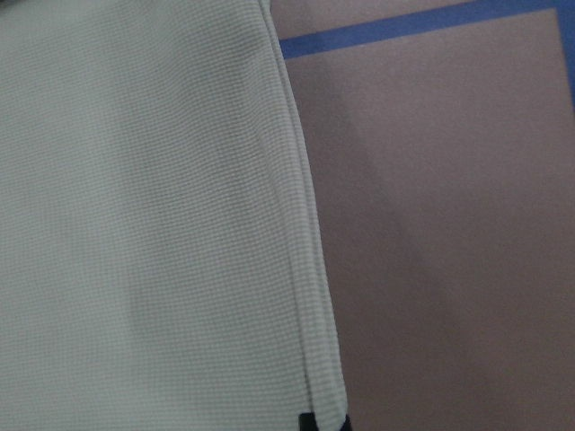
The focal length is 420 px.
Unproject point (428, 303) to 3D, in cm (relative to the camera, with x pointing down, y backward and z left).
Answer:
(3.9, -18.0, -6.0)

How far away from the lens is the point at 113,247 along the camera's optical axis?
0.653 feet

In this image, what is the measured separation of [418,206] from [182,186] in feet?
0.352

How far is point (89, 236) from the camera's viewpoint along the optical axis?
0.202 metres

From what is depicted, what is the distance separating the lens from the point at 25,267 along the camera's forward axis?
0.208 metres

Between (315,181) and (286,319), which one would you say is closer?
(286,319)

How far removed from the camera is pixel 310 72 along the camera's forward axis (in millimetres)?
198

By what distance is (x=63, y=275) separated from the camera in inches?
8.01

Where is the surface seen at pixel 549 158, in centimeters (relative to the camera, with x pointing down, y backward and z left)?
(-2.4, -17.7, -11.1)

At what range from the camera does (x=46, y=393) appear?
199mm

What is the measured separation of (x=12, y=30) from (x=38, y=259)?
124 millimetres

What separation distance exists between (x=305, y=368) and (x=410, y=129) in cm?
11.2

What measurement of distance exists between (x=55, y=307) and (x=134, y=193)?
0.225 feet

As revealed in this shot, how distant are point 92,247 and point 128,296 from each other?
3.1cm

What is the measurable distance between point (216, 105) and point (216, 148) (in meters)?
0.020

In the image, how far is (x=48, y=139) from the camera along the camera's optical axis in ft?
0.698

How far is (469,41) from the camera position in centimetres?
18.6

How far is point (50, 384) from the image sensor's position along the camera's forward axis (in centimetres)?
20.0

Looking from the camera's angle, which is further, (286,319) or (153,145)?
(153,145)

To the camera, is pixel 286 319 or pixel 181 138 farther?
pixel 181 138

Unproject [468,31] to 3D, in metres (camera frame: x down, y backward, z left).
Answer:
(-0.082, -0.187, -0.081)
